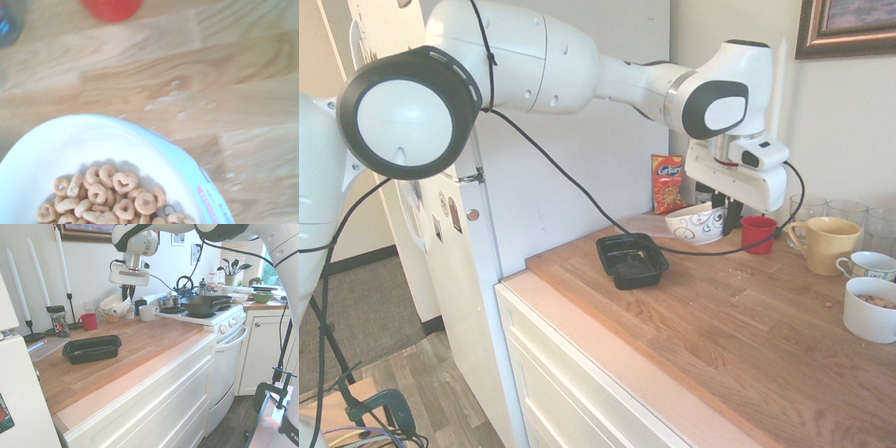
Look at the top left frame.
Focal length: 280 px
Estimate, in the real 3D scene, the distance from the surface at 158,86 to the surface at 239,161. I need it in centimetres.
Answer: ~11.9 cm
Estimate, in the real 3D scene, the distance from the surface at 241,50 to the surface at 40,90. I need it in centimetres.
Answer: ~23.9 cm
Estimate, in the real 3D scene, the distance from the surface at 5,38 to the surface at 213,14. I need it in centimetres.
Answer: ~25.0 cm
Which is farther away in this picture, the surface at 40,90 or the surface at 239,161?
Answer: the surface at 40,90
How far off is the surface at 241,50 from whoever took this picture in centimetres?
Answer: ~31.1 cm
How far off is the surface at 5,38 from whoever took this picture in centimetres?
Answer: ~34.7 cm
